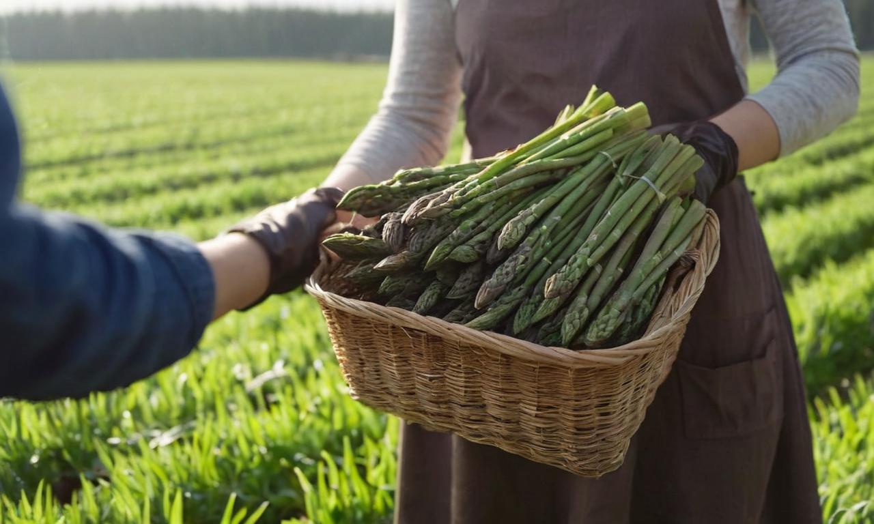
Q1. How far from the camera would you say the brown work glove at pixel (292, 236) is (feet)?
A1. approx. 4 ft

